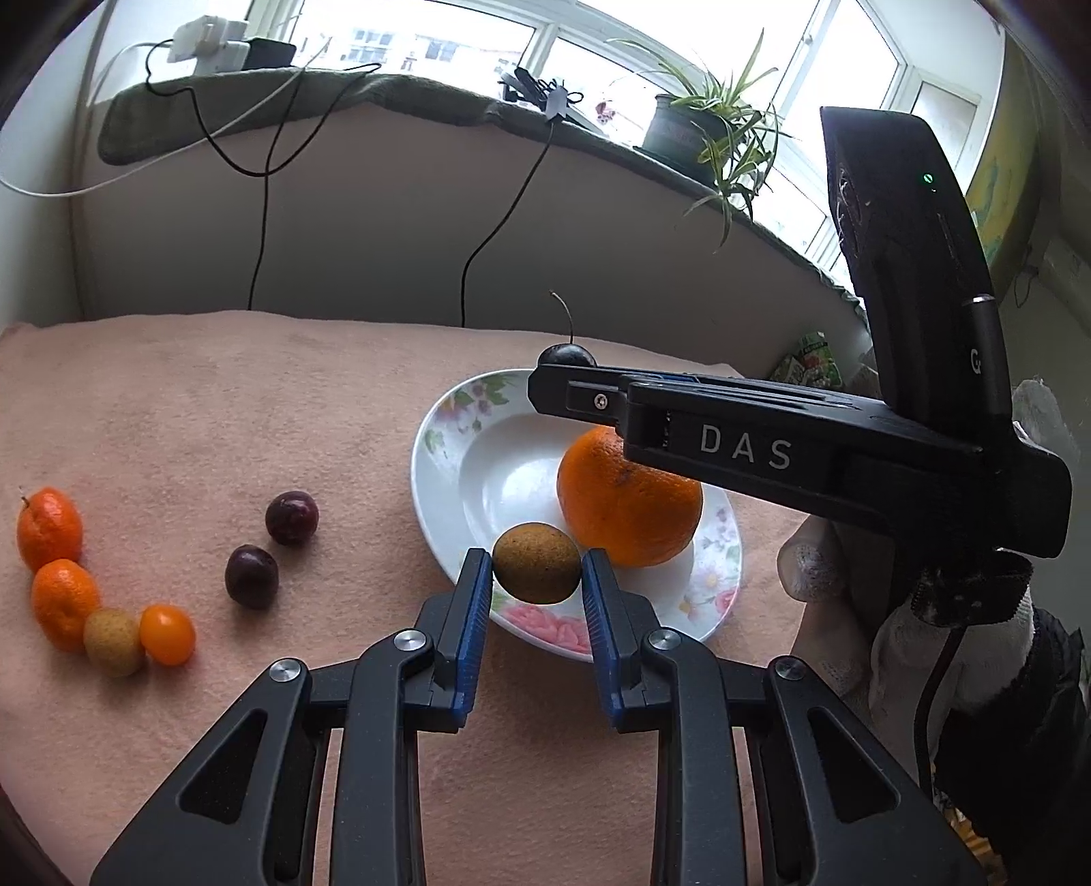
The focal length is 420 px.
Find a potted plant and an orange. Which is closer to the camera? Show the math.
Potted plant: at (721, 124), depth ≈ 35.2 cm
Orange: at (638, 512), depth ≈ 17.1 cm
Compare the depths: 17.1 < 35.2
Closer to the camera: orange
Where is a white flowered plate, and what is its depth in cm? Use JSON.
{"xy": [486, 456], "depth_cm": 21.7}
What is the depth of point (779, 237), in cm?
53.1
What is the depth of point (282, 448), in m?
0.19
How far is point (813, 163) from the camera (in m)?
1.16
